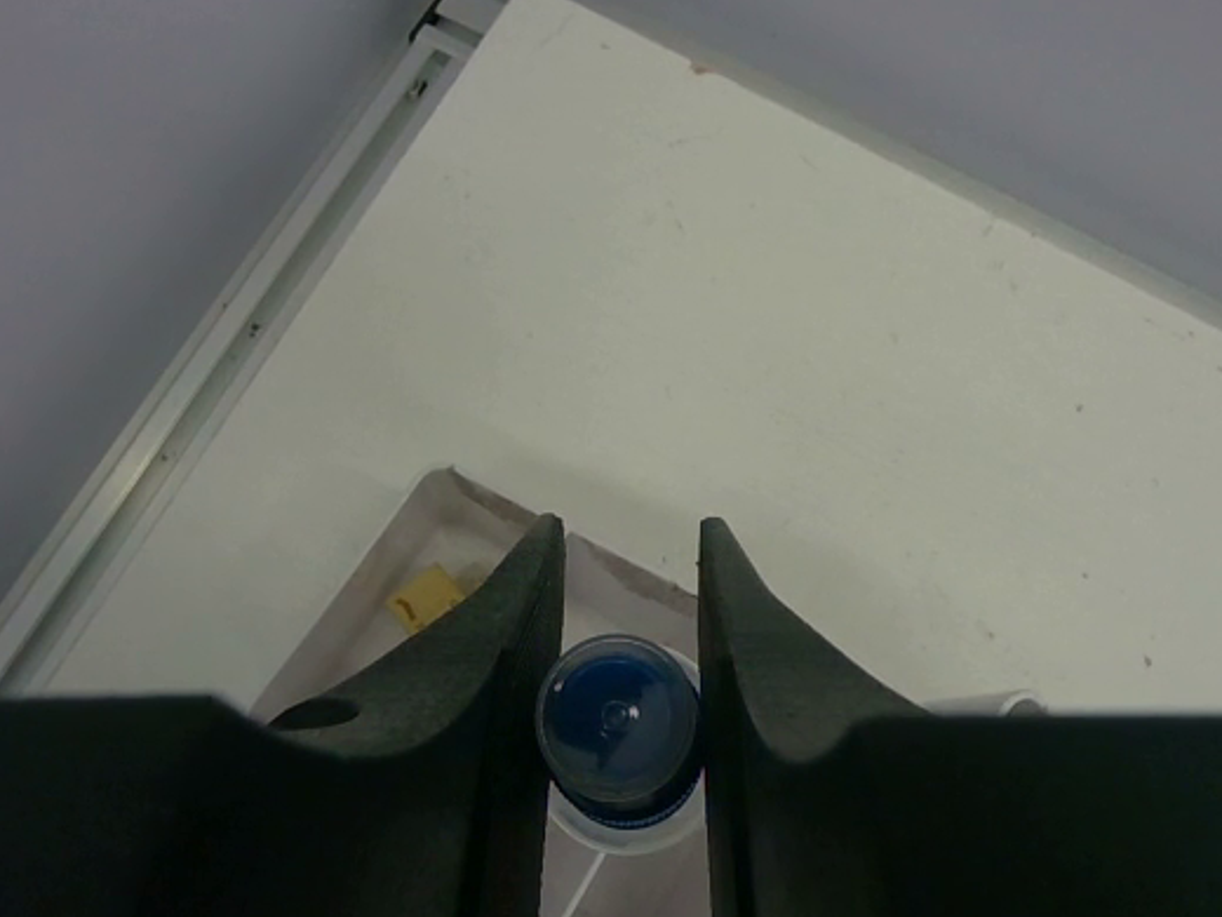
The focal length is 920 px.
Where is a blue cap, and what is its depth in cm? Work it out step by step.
Location: (619, 706)
Edges: (619, 636), (619, 826)
Size in the image = 826 - 636 = 190 px
Physical size ≈ 2.1 cm
Depth = focal length · physical size / size in the image = 920 · 2.1 / 190 = 10.2 cm
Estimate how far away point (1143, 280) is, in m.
0.43
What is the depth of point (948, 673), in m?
0.36
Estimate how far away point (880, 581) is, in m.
0.36
